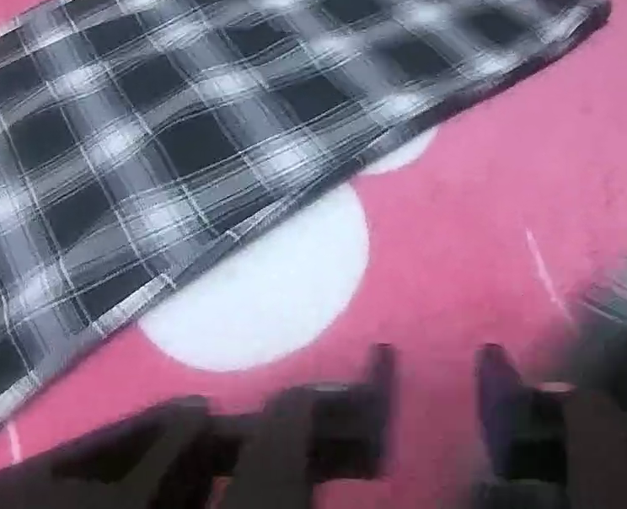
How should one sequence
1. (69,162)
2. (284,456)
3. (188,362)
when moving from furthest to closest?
1. (69,162)
2. (188,362)
3. (284,456)

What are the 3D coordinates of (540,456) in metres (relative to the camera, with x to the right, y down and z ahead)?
(0.034, 0.032, 0.089)

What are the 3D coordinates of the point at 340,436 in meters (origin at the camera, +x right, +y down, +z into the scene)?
(0.003, 0.027, 0.092)

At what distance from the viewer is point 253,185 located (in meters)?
0.275

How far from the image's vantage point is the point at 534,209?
0.265 meters

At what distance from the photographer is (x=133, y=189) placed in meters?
0.277

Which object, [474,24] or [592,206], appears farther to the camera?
[474,24]

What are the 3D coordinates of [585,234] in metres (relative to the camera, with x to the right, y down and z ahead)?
(0.117, -0.008, 0.255)

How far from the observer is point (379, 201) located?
273mm

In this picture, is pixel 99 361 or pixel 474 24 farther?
pixel 474 24

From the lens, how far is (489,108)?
30.4cm

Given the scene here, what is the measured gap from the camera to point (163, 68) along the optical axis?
0.322 m

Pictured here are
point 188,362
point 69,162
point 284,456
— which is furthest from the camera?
point 69,162

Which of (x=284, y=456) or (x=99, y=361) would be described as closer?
(x=284, y=456)

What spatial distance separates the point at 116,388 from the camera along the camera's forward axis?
22.9 centimetres

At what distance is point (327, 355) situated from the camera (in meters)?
0.231

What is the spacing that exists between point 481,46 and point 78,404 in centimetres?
27.1

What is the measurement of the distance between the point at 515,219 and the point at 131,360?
17.0 centimetres

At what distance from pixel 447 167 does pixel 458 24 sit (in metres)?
0.110

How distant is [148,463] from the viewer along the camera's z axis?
0.261 ft

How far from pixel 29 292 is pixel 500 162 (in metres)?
0.220

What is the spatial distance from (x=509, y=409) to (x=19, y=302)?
0.716ft

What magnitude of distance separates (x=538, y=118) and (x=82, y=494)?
0.286m
